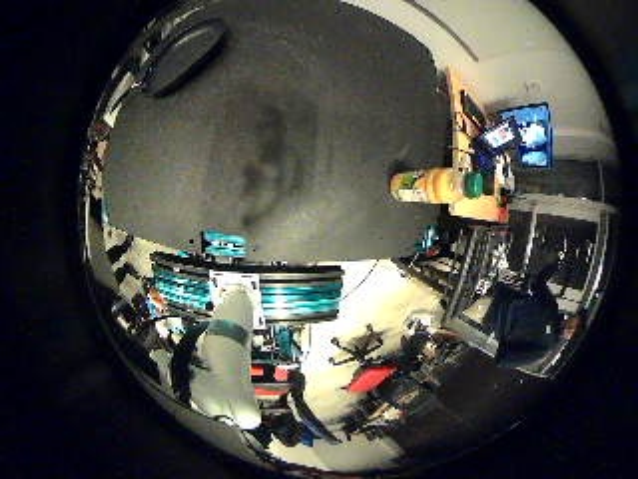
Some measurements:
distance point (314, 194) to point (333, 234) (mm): 94
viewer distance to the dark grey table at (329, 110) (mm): 302
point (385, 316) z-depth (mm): 1572
